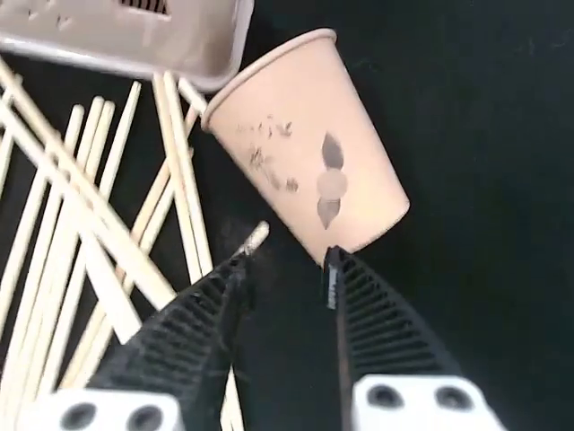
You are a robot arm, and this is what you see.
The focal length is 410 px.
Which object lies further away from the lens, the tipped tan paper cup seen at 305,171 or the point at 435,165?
point at 435,165
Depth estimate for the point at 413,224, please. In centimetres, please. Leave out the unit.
23.1
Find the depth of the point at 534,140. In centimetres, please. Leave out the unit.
24.4
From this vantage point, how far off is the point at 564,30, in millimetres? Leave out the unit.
257
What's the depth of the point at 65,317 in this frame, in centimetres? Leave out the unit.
20.6
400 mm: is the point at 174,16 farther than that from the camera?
nope
